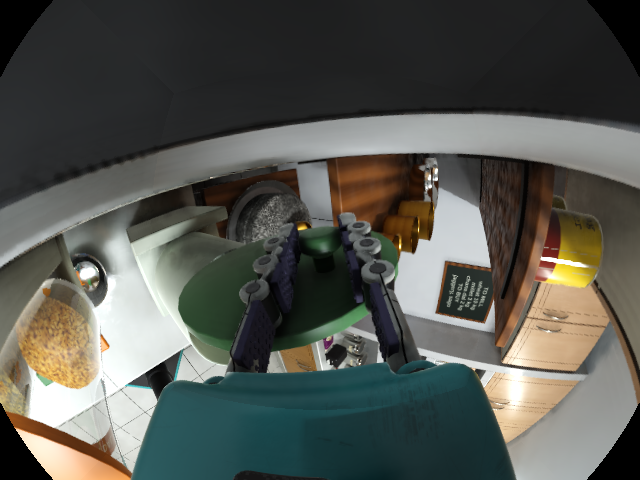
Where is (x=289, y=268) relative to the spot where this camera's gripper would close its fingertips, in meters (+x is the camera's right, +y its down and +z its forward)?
(-0.017, 0.014, -0.024)

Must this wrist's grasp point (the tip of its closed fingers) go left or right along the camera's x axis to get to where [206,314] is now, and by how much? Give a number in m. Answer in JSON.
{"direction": "left", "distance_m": 0.077}

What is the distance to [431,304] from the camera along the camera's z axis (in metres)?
1.386

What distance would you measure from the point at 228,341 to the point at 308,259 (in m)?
0.103

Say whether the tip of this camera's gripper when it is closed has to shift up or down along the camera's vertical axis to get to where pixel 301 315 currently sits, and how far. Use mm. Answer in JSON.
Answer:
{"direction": "down", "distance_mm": 39}

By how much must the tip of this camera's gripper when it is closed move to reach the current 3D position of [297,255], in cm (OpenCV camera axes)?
(-1.5, 0.8, 0.1)

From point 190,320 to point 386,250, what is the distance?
0.159m

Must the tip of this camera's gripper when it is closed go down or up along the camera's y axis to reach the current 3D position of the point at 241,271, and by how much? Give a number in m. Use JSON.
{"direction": "down", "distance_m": 0.027}

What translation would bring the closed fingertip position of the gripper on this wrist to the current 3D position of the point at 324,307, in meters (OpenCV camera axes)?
(0.003, 0.036, -0.032)

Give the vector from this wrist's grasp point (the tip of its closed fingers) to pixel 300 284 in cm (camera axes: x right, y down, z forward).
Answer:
(-1.3, 2.9, -0.1)

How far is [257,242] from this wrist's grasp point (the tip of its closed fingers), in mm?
149

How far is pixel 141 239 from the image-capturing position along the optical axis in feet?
1.008

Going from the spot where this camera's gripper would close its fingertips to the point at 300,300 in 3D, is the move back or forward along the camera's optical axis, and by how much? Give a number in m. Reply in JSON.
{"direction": "back", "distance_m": 0.021}

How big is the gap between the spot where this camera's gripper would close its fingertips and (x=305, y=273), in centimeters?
2.9

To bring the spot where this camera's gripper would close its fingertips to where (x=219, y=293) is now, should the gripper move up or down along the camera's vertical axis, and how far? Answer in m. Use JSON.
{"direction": "down", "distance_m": 0.040}

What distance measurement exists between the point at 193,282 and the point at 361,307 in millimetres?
163

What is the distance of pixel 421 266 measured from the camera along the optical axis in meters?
1.346

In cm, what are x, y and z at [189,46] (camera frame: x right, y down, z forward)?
(-14.3, -21.1, 13.6)

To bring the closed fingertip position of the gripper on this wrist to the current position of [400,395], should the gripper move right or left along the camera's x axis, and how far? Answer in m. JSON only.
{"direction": "right", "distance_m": 0.016}

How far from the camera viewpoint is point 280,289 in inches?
4.04
